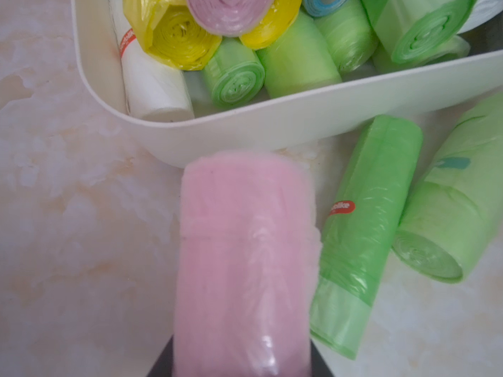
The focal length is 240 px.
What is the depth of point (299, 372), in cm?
6.6
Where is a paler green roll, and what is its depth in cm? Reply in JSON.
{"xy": [466, 186], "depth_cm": 14.5}
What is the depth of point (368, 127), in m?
0.170
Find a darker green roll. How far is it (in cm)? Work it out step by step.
Position in the image: (368, 217)
Opposite edges: (324, 343), (394, 117)
Apparent size = sqrt((394 - 324)^2 + (343 - 117)^2) = 237 px
Real size ≈ 14.3 cm
Distance = focal length * real size / apparent size = 240 * 14.3 / 237 = 14.5 cm
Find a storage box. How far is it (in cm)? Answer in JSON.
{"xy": [312, 106], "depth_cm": 13.5}
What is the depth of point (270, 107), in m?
0.124
